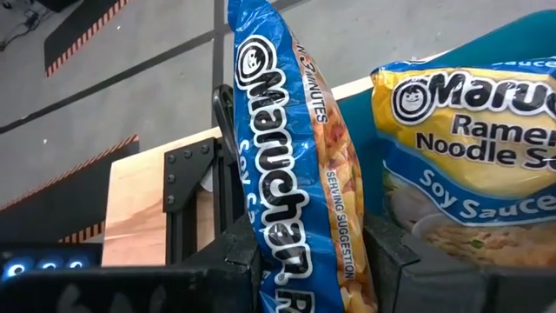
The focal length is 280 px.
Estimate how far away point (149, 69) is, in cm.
174.5
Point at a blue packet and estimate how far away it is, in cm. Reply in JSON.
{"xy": [295, 174], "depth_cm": 6.9}
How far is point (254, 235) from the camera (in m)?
0.073
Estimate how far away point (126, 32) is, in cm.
196.6
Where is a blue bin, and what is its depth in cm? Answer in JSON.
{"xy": [530, 39], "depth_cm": 13.9}
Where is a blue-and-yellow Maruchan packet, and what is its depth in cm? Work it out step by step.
Position in the image: (473, 156)
Edge pixels: (463, 68), (463, 258)
Apparent size = 258 - 68 = 190 px
Physical size ~ 8.7 cm
Depth = focal length * physical size / apparent size = 280 * 8.7 / 190 = 12.8 cm
